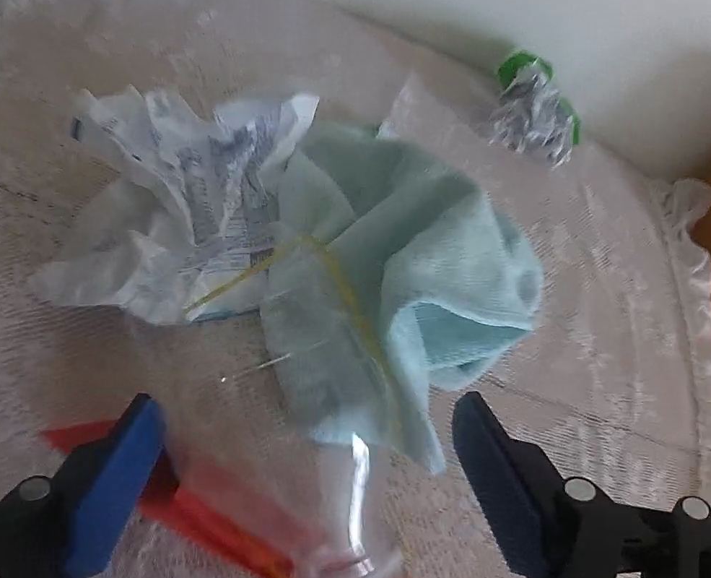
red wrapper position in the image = column 193, row 519
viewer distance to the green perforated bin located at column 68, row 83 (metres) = Green perforated bin not visible
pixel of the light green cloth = column 424, row 256
